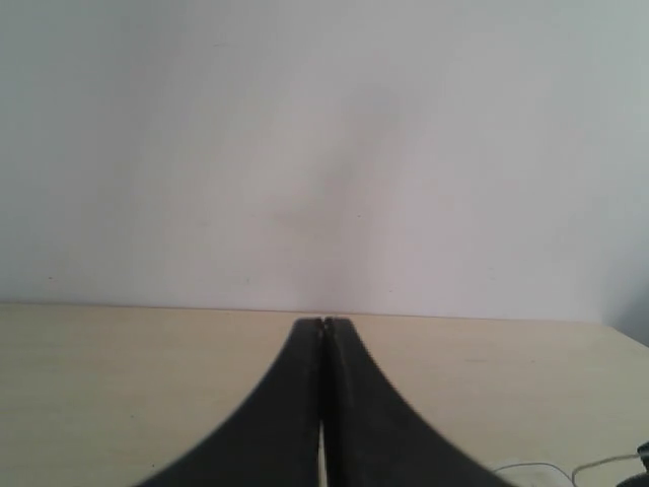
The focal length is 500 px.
**By what amount is the pale wall near [305, 152] deeper than the point at [102, 166]? Tell me briefly.**
Something like 9.1 cm.

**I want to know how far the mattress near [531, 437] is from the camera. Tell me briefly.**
I don't see a mattress.

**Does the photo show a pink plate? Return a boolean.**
False

**Distance of the point at [520, 255] from the lens? Tell me briefly.**
Its depth is about 91.3 cm.

**I need to know: is the point at [500, 333] nearer the camera than the point at [44, 429] is? Return a boolean.**
False

